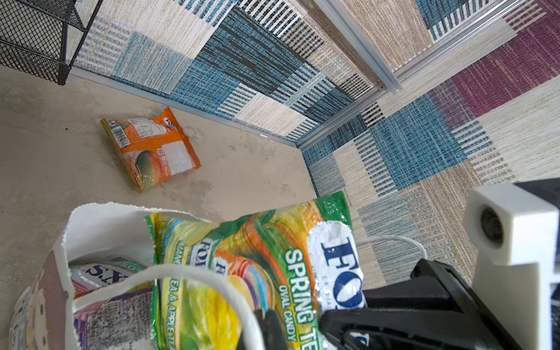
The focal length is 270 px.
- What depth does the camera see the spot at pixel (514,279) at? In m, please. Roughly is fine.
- About 0.15 metres from the camera.
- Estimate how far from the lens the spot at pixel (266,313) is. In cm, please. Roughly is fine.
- Around 9 centimetres.
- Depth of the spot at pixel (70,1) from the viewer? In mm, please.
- Approximately 363 millimetres.
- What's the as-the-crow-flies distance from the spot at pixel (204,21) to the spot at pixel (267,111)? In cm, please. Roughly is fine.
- Roughly 35 centimetres in a straight line.
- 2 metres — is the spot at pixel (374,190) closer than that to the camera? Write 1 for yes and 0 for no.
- 1
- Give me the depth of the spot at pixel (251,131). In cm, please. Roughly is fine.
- Close to 83 centimetres.
